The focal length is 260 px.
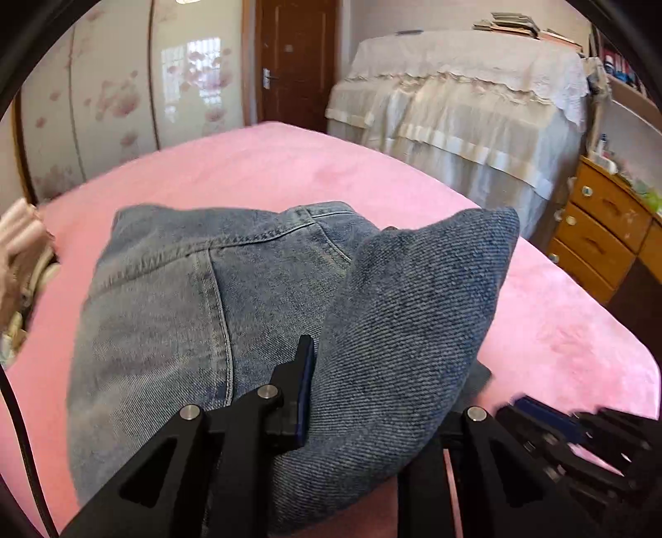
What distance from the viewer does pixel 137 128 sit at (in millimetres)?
1217

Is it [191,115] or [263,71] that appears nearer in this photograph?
[191,115]

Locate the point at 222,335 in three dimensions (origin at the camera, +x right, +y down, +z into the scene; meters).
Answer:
(-0.064, 0.033, 0.140)

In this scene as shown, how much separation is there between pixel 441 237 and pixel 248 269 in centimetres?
14.0

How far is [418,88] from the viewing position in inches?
35.14

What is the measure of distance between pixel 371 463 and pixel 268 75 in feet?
9.39

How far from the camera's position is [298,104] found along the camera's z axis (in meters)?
2.25

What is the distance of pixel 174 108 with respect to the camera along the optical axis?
1288mm

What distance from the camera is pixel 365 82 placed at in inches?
46.85

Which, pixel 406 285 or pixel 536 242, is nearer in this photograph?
pixel 406 285

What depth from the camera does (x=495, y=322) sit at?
0.20 m

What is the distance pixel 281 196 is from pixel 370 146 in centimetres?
106.9

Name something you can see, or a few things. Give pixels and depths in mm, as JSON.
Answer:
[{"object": "pink bed", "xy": [269, 165], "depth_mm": 523}]

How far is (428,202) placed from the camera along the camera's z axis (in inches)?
14.97

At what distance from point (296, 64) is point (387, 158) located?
2.44m

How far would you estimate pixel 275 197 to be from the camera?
0.39 metres

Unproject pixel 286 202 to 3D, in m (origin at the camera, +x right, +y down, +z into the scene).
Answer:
(-0.066, -0.119, 0.373)

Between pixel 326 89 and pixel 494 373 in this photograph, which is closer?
pixel 494 373
